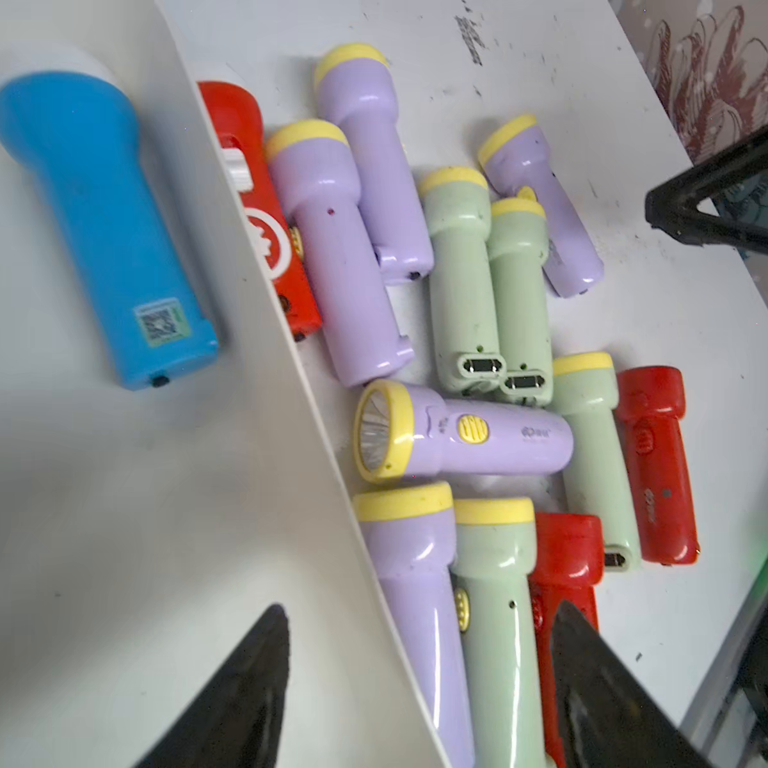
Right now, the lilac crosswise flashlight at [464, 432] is 0.11 meters from the gripper tips.
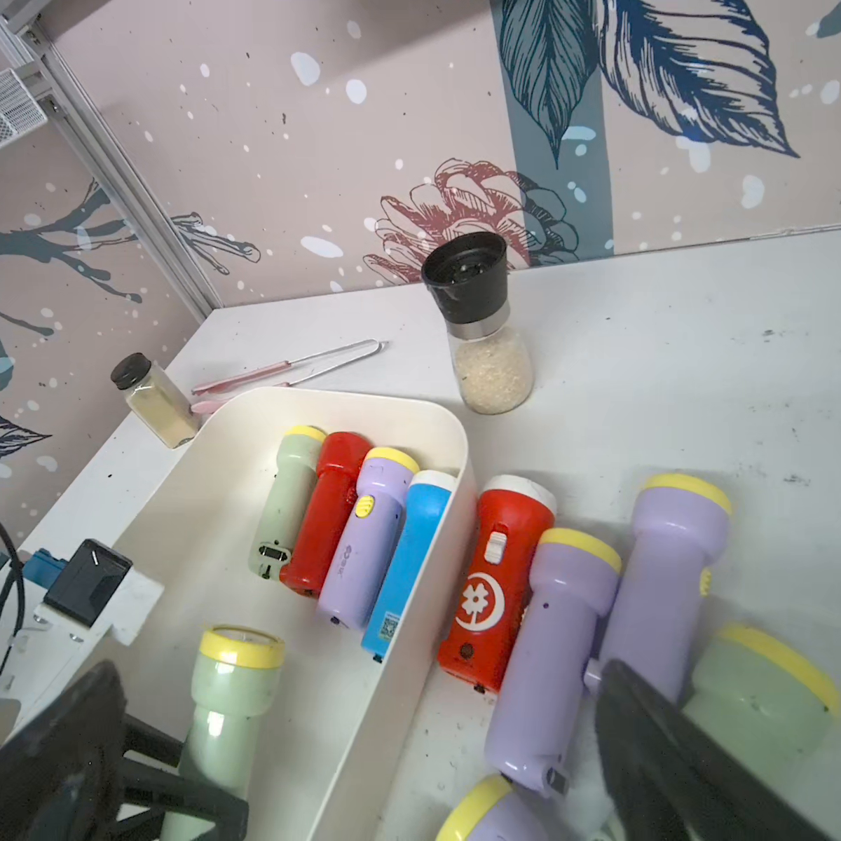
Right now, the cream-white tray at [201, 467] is 0.36 meters from the gripper tips.
